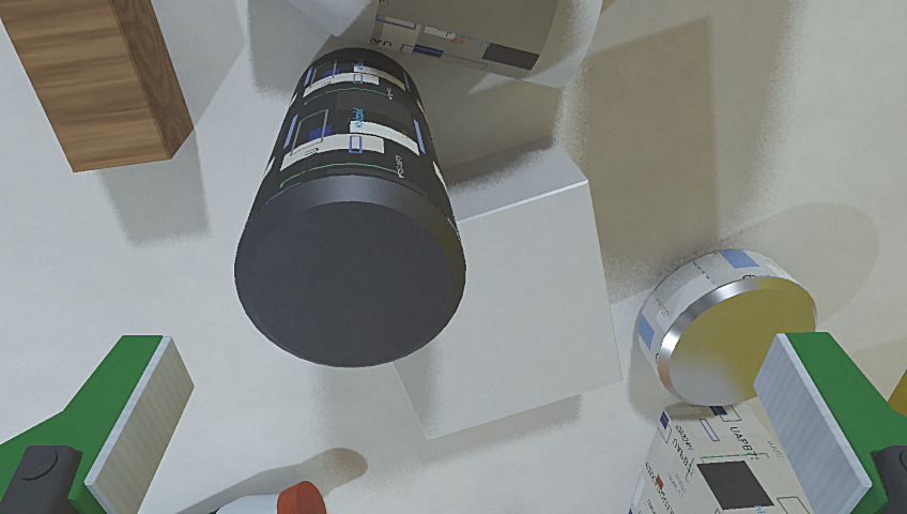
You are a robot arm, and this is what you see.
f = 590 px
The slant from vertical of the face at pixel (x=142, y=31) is 0 degrees.
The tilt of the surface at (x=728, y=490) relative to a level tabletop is 90 degrees.
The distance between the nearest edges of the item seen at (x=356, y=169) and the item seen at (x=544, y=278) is 10 millimeters.
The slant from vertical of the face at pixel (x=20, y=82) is 90 degrees.
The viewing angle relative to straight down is 32 degrees.
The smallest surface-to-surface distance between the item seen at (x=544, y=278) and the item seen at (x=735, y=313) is 27 millimeters.
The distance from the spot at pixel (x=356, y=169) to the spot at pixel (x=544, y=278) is 131 millimeters.
